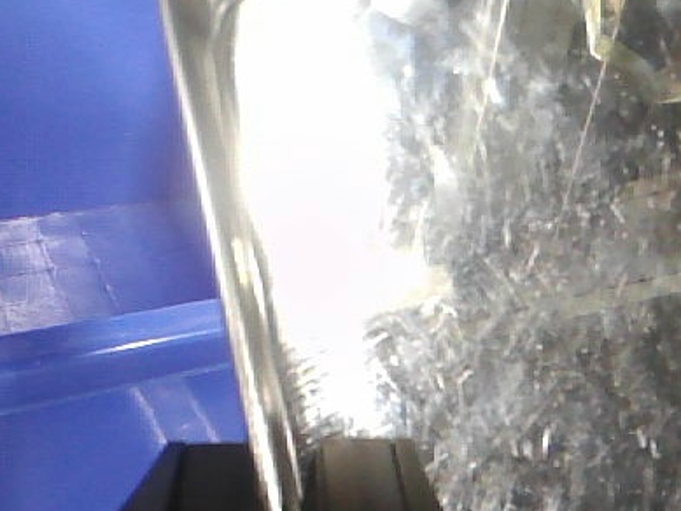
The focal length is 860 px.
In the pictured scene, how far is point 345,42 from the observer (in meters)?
0.170

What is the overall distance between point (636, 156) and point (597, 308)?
38mm

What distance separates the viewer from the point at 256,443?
0.363 feet

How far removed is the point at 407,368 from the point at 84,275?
15.43 inches

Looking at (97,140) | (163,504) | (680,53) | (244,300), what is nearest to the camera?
(163,504)

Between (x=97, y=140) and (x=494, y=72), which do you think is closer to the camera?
(x=494, y=72)

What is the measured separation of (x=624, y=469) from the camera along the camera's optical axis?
184mm

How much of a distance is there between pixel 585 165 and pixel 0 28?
0.368 meters

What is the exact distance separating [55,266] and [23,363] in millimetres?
275

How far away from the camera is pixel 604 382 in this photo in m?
0.184

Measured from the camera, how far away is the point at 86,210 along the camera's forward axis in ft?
1.813

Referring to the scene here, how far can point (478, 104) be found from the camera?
0.600ft

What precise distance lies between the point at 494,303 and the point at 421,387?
0.083 ft

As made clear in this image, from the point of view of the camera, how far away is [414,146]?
0.575 ft

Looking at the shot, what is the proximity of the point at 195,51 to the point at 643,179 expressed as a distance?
4.10 inches

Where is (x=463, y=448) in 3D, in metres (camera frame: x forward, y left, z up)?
(0.166, -0.023, -0.036)

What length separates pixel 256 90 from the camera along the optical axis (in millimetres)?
161

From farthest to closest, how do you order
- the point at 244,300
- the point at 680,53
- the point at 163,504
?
the point at 680,53
the point at 244,300
the point at 163,504

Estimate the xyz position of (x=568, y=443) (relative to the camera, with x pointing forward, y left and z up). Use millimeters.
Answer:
(177, -45, -37)

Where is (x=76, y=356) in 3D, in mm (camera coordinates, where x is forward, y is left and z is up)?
(265, 82, -31)

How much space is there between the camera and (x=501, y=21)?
0.186m

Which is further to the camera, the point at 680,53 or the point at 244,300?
the point at 680,53
